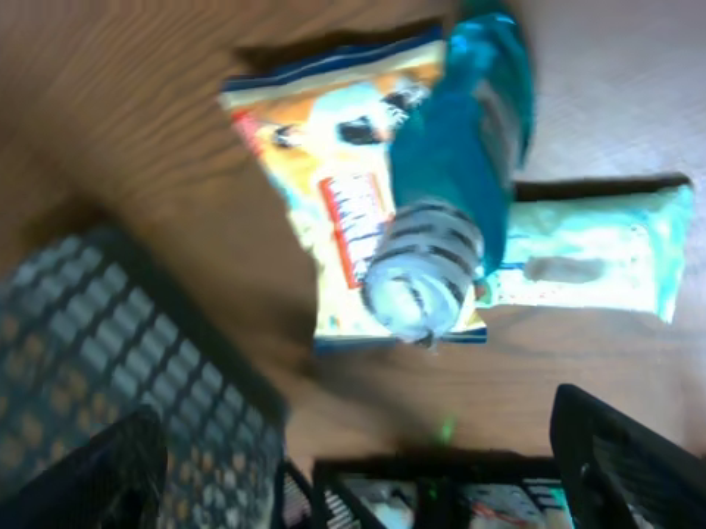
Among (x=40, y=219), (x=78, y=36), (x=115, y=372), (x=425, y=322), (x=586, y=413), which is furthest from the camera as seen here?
(x=40, y=219)

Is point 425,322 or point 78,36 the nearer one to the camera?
point 425,322

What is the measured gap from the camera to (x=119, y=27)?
1.063ft

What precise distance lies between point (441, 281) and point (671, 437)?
1.176 feet

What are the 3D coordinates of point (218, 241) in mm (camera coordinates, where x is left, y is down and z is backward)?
(122, -21, -430)

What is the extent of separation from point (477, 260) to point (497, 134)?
6.1 cm

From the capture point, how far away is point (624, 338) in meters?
0.335

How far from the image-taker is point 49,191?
484 millimetres

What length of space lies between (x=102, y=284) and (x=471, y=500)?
43.7cm

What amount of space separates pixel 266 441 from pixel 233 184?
30.1cm

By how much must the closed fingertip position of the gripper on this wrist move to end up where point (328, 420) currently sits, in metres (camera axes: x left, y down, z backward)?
(0.027, 0.153, -0.477)

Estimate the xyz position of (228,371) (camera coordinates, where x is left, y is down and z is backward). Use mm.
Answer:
(133, 114, -508)

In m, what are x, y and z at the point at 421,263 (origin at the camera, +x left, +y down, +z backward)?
(-0.020, 0.000, -0.139)

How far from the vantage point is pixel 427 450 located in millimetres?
532

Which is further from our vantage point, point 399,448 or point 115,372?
point 399,448

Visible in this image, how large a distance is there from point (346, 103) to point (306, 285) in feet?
0.642

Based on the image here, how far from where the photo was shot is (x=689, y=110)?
0.767 ft

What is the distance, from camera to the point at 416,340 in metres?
0.149

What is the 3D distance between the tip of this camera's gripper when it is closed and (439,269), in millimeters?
61

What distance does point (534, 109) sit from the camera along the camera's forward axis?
0.257 metres

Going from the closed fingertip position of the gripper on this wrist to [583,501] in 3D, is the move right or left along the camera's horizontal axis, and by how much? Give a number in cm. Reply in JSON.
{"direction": "right", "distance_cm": 4.4}

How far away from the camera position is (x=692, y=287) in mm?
292

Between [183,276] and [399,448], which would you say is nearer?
[183,276]

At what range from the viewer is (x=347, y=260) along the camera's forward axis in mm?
326

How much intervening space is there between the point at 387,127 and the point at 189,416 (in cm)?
34.0

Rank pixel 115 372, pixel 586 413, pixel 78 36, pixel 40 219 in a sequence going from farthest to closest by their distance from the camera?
pixel 40 219, pixel 115 372, pixel 78 36, pixel 586 413

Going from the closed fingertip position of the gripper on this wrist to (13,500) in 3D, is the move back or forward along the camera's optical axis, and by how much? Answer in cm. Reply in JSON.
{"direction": "back", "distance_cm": 3.3}
